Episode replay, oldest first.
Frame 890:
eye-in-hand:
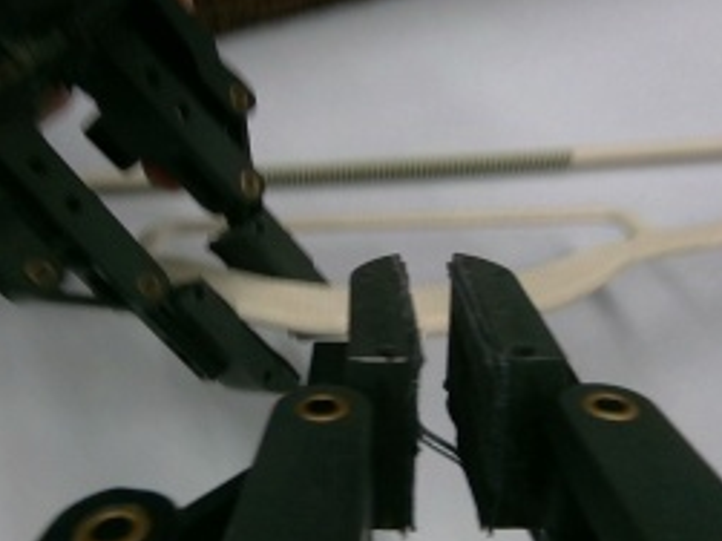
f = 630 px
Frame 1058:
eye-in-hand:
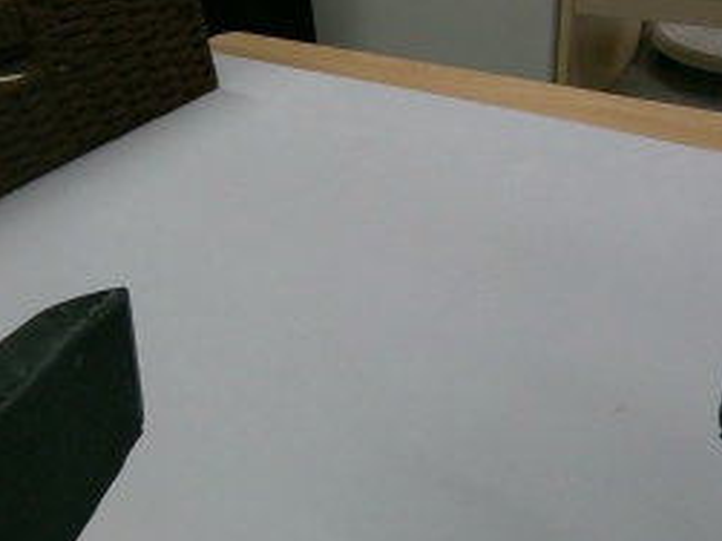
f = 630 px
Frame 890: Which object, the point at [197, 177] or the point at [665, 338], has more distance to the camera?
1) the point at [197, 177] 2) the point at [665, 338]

2

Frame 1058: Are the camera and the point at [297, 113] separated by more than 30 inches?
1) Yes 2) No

2

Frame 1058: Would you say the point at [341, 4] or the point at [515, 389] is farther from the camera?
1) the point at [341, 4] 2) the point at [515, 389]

1

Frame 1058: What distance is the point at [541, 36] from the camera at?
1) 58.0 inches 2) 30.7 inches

1

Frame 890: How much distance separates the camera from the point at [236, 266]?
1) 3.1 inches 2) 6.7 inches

2

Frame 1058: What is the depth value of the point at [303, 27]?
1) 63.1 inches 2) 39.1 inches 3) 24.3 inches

1

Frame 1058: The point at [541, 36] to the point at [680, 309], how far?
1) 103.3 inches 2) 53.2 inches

2

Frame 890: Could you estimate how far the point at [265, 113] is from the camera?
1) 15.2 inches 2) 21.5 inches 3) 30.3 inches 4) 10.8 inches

4

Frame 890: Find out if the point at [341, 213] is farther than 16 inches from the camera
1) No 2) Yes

1

